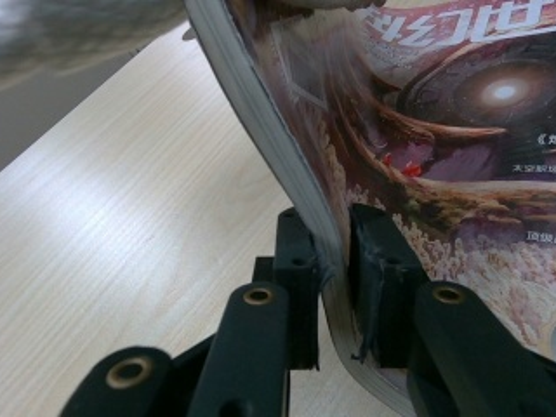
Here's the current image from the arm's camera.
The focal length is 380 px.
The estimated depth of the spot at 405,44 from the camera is 0.21 meters.
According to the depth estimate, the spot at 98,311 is 0.22 meters from the camera.
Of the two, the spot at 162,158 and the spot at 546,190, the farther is the spot at 162,158.
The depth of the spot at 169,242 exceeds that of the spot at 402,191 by 0.06 meters.
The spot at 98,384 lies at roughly 0.05 meters from the camera.
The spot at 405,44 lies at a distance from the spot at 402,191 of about 0.10 meters.
